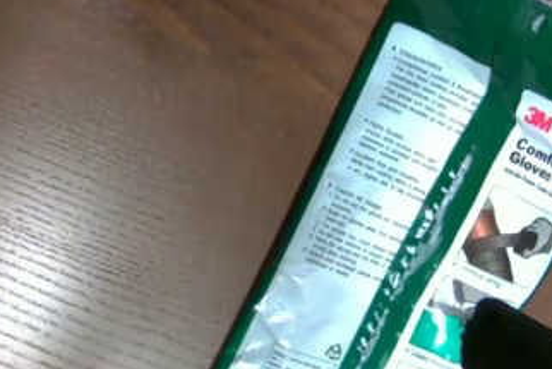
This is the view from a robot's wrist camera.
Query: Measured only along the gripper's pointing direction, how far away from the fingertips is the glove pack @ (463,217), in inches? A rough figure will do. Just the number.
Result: 6
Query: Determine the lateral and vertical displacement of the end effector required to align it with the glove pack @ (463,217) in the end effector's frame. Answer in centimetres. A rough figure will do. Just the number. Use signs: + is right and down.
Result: [12, 8]
